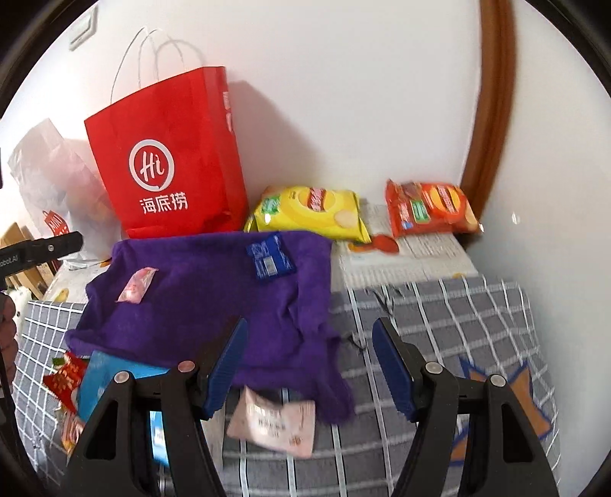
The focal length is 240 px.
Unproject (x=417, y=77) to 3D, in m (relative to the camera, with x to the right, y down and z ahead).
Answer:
(0.189, -0.322, 0.288)

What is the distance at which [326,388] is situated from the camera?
0.582 ft

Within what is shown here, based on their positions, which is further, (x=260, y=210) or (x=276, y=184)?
(x=276, y=184)

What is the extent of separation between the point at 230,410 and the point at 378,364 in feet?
0.504

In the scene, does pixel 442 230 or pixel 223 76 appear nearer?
pixel 223 76

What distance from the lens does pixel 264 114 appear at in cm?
33.6

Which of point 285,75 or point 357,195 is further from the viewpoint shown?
point 357,195

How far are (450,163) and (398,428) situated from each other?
48.2 cm

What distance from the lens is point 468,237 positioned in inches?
18.61

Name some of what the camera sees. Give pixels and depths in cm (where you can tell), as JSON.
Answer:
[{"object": "red wrapped snack", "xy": [63, 379]}, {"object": "grey checked cloth", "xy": [439, 317], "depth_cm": 25.2}]

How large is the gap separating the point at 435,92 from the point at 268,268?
0.428 metres

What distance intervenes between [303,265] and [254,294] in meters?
0.071

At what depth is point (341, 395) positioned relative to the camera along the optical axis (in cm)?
18.6

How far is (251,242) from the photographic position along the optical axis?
323mm

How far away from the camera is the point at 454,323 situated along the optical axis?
0.804 ft

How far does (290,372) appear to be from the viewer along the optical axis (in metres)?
0.182

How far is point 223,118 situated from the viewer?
0.899 ft

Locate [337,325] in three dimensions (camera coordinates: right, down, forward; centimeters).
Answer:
(3.0, 7.2, 25.3)
